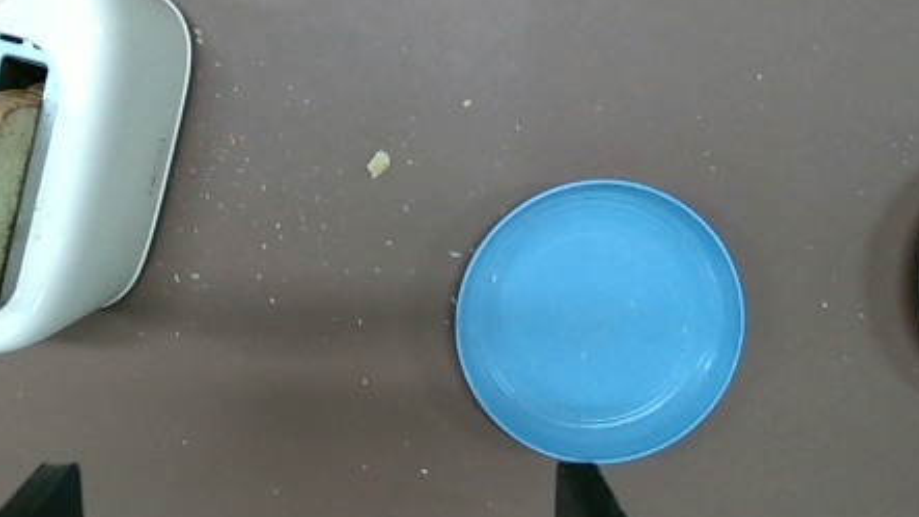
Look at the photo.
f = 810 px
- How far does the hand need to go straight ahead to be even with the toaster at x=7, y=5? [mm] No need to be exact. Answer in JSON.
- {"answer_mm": 256}
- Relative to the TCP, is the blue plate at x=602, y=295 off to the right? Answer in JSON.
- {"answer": true}
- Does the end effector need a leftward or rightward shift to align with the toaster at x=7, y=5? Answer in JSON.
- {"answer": "left"}
